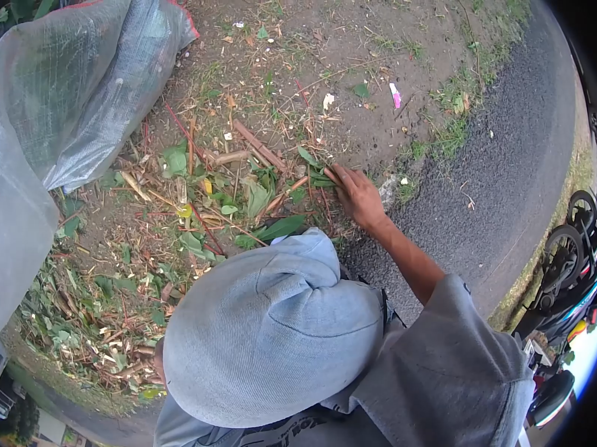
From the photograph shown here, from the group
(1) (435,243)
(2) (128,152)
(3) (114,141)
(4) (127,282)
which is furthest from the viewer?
(1) (435,243)

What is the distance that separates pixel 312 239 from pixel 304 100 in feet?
0.96

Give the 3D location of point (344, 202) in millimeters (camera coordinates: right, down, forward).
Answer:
(100, -44, 489)

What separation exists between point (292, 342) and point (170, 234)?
471mm

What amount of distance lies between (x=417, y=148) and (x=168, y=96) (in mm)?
593

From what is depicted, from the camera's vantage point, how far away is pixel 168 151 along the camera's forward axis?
1.330 feet

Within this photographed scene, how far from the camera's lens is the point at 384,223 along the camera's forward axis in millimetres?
449

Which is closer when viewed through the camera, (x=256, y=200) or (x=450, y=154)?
(x=256, y=200)

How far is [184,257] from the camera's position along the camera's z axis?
52.2cm

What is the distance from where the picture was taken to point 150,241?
1.601 ft

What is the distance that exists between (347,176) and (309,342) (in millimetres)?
371

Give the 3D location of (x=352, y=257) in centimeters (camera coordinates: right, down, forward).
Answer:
(14.4, 9.0, 58.9)

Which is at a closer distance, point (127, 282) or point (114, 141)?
point (114, 141)

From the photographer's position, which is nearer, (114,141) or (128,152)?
(114,141)

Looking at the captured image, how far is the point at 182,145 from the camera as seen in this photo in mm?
411

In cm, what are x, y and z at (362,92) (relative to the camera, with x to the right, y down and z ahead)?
(15.5, -29.9, 45.2)

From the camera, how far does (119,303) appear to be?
530 millimetres

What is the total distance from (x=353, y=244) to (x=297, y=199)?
0.19 m

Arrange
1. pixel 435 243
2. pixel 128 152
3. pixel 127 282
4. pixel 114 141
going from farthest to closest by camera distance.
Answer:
pixel 435 243, pixel 127 282, pixel 128 152, pixel 114 141

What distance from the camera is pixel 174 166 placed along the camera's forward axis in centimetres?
41.4

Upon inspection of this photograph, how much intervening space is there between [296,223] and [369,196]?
168 mm

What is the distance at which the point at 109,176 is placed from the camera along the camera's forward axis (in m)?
0.39

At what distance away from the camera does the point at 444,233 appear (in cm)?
60.9
